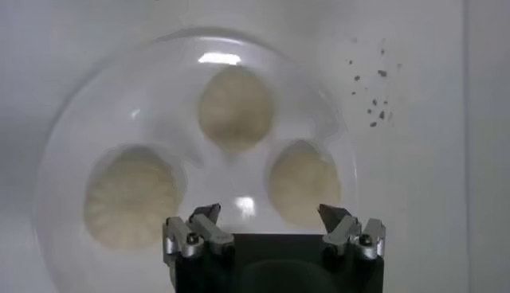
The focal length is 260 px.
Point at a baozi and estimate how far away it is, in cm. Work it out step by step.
Pixel: (236, 107)
Edge pixels: (207, 83), (265, 135)
Span in the image = sqrt((265 - 207)^2 + (135 - 83)^2) = 78 px
Real span: about 8.4 cm
Distance = focal length * real span / span in the image = 260 * 8.4 / 78 = 28.0 cm
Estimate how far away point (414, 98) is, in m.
0.35
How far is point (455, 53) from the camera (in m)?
0.37
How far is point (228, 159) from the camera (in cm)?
28.3
